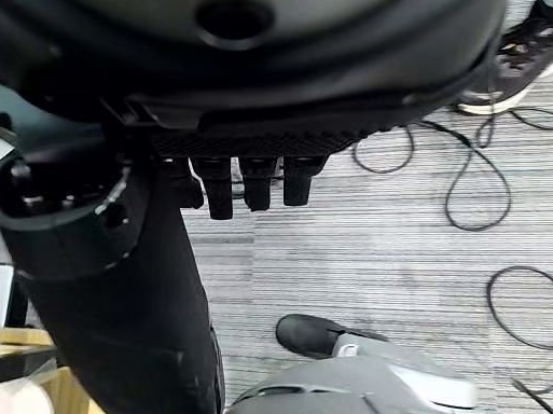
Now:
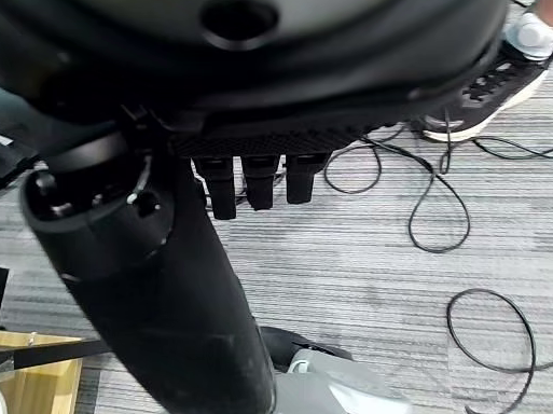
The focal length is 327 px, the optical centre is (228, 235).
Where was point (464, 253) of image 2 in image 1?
[503, 231]
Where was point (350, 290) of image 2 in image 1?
[384, 273]
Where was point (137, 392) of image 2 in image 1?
hidden
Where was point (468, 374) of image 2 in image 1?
[510, 354]
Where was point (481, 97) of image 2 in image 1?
[521, 65]
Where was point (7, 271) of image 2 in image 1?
hidden
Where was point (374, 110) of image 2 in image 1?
on the gripper
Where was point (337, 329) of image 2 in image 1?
[372, 314]
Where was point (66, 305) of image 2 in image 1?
hidden
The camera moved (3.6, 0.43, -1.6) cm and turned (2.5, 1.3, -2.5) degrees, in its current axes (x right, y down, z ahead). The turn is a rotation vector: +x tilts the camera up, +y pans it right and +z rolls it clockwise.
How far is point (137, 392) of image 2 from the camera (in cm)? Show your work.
Match in image 1: hidden, so can't triangulate
Depth ~ 64.9 cm
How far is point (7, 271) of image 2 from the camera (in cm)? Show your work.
Match in image 1: hidden, so can't triangulate
Depth ~ 77.1 cm
